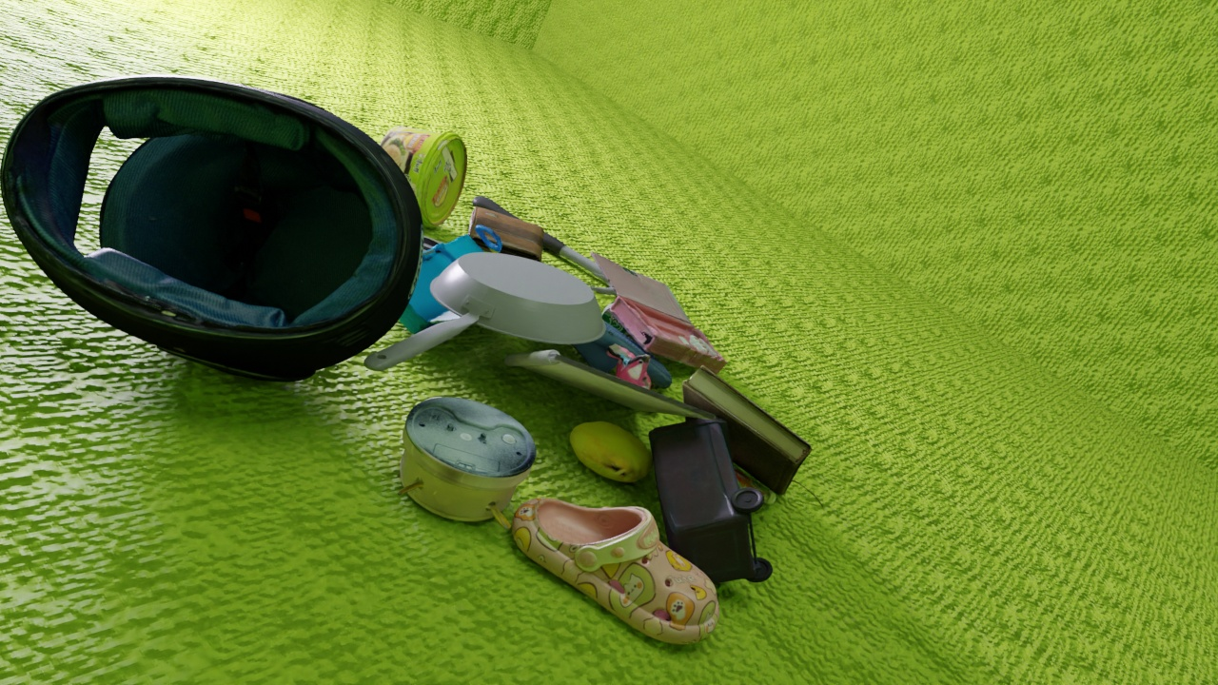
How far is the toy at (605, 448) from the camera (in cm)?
93.2
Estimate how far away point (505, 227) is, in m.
1.364
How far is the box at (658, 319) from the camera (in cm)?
126.0
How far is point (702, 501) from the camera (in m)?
0.811
